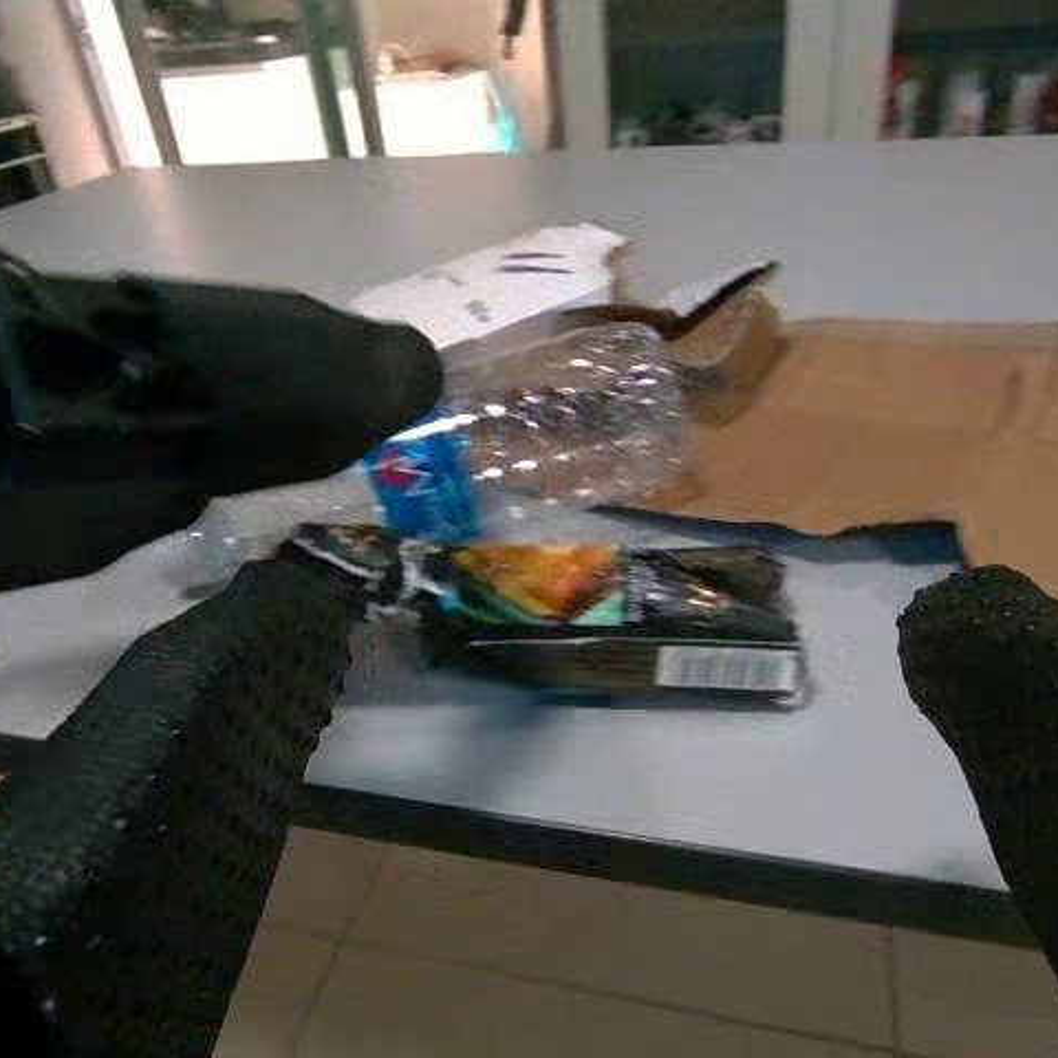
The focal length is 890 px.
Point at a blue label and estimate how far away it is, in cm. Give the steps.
Position in the image: (422, 479)
Edge pixels: (383, 506), (468, 470)
Apparent size = sqrt((468 - 383)^2 + (506 - 470)^2) = 92 px
Actual size: about 2.4 cm
Distance = focal length * actual size / apparent size = 890 * 2.4 / 92 = 23.2 cm
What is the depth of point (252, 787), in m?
0.075
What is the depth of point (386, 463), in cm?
23.2
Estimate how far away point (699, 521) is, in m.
0.255
